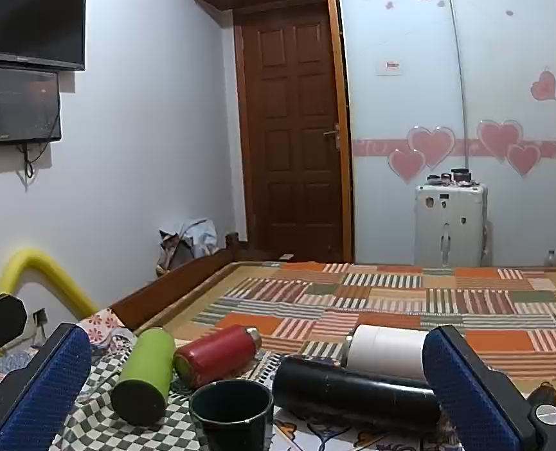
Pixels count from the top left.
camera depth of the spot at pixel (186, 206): 8.3 ft
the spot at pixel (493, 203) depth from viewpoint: 6.8 ft
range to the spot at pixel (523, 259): 6.8 ft
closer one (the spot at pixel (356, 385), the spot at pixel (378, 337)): the spot at pixel (356, 385)
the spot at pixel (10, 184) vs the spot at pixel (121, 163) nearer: the spot at pixel (10, 184)
